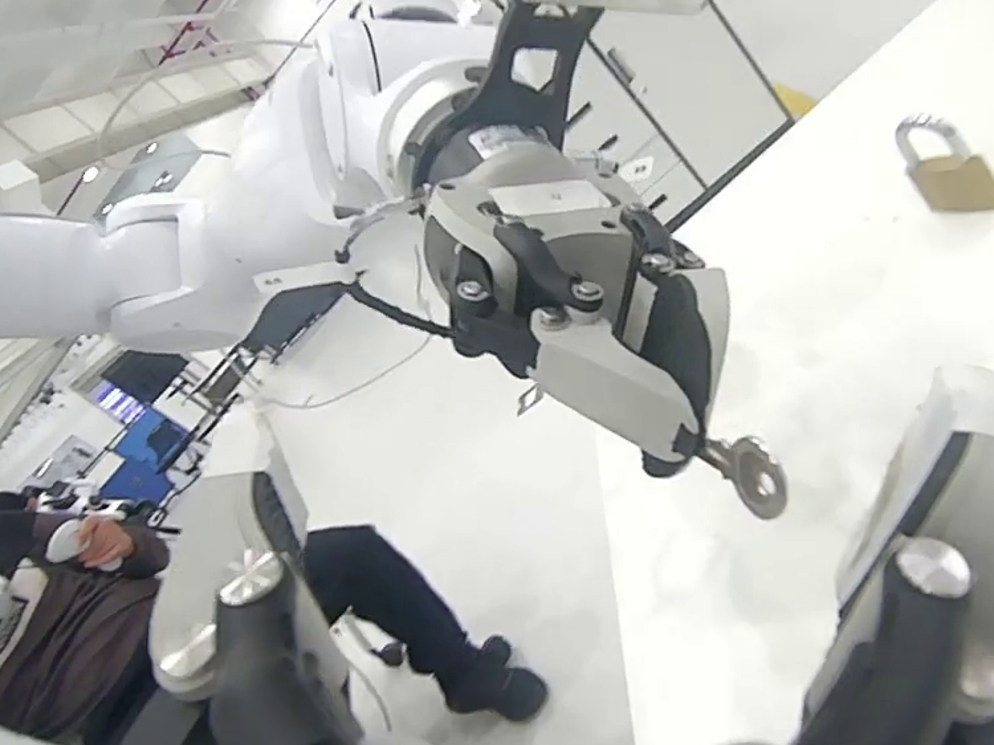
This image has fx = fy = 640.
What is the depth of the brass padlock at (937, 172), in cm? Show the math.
Physical size ~ 3.4 cm
Edges: (916, 188), (971, 150)
Apparent size = sqrt((971 - 916)**2 + (188 - 150)**2) = 67 px
Distance = focal length * physical size / apparent size = 640 * 3.4 / 67 = 32.5 cm
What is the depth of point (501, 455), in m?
2.35
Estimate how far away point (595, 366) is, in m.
0.18
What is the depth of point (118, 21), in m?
5.34
